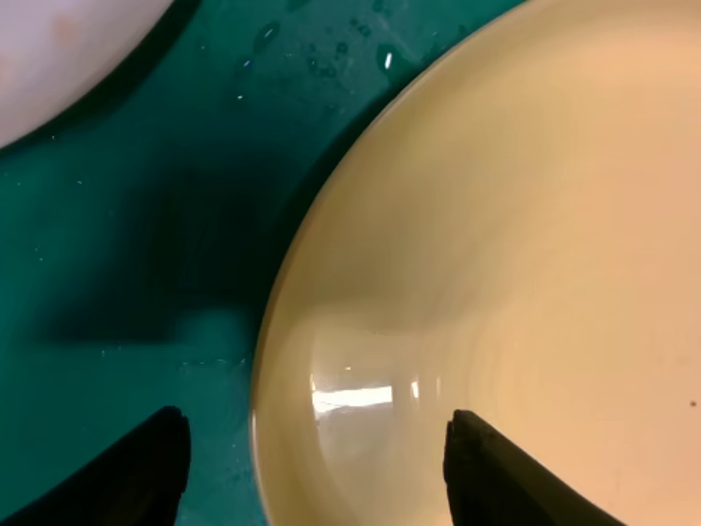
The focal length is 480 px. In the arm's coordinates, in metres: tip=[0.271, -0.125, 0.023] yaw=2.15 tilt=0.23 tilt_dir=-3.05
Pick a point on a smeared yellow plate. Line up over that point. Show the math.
Smeared yellow plate: at (549, 263)
Where the gripper would land: (305, 388)
Gap right in the picture ≈ 0.061 m
Gap up in the picture ≈ 0.028 m
Picture right, in the arm's axes = (cos(yaw), sin(yaw)) = (cos(2.15), sin(2.15)) = (-0.547, 0.837)
Picture up, in the arm's axes = (-sin(yaw), cos(yaw)) = (-0.837, -0.547)
Move = gap right * picture right + gap up * picture up = 0.061 * (-0.547, 0.837) + 0.028 * (-0.837, -0.547) = (-0.057, 0.036) m
Goal = tip + move = (0.271, -0.125) + (-0.057, 0.036) = (0.214, -0.089) m
Distance to move = sqrt((-0.057)^2 + 0.036^2) = 0.067 m
Lined up to begin with (within 0.02 m)? 0.067 >= 0.02, so no
